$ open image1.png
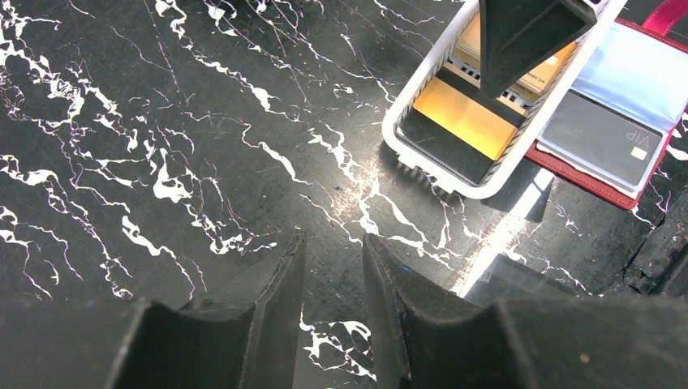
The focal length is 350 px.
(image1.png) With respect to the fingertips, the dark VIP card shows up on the right side of the frame.
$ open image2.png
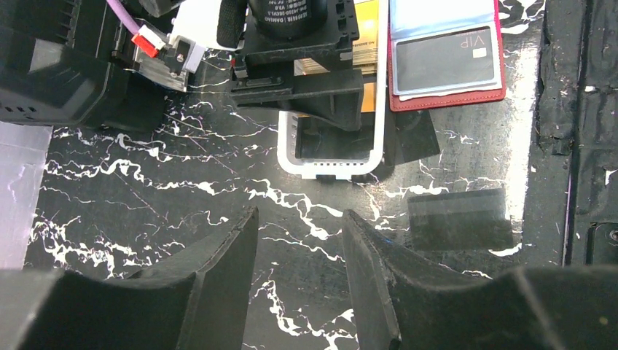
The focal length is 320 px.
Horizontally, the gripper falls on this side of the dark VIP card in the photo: left
